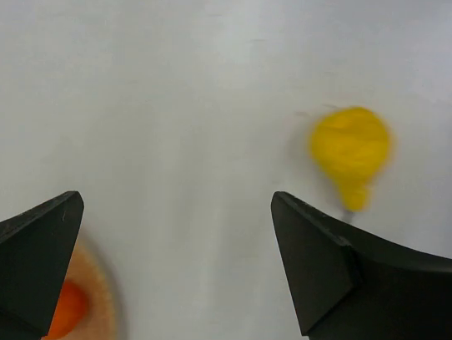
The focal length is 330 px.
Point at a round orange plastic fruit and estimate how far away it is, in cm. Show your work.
Position in the image: (72, 305)
Edge pixels: (61, 338), (79, 286)
Size in the image = sqrt((79 - 61)^2 + (338 - 286)^2) = 55 px
True size ≈ 6.2 cm
Distance = focal length * true size / size in the image = 330 * 6.2 / 55 = 37.2 cm
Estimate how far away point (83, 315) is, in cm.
38.3
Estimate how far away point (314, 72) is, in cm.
29.1
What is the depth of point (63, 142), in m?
0.374
